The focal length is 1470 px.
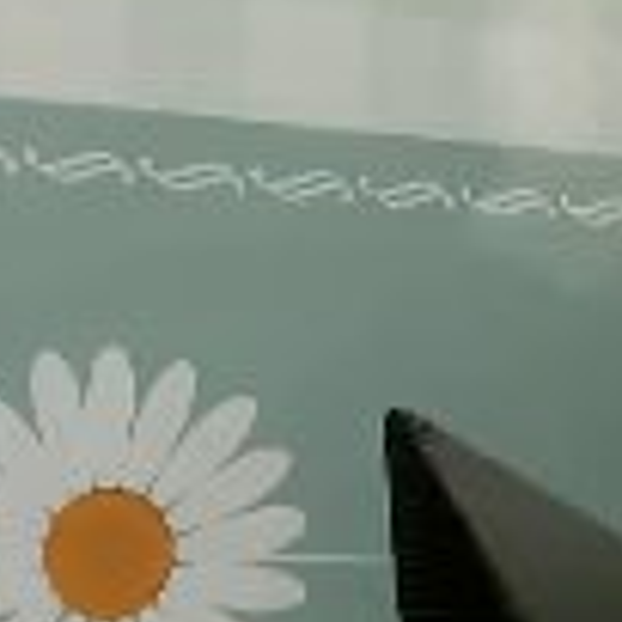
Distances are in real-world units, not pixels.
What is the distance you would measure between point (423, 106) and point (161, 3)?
3.48 inches

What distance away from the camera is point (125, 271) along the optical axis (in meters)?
0.420

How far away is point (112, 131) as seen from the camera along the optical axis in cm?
42.0

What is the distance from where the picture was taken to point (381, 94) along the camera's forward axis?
45.1cm

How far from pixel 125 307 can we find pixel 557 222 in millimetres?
144

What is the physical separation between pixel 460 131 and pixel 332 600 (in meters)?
0.149

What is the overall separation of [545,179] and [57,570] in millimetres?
195

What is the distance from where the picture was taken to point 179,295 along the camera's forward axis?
426 mm

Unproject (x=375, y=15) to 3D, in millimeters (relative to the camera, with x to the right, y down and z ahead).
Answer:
(20, -91, 450)

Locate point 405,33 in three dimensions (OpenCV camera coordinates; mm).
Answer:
(29, -86, 454)

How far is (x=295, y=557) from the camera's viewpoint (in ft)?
1.425

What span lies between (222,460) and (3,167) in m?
0.106

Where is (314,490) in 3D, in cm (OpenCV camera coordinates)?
(0.1, 5.3, 43.7)

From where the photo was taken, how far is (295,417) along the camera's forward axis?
437 millimetres

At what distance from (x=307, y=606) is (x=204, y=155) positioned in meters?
0.136

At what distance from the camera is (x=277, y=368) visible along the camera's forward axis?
43.5 cm

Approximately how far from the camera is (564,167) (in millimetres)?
473

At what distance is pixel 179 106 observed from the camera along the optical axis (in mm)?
428
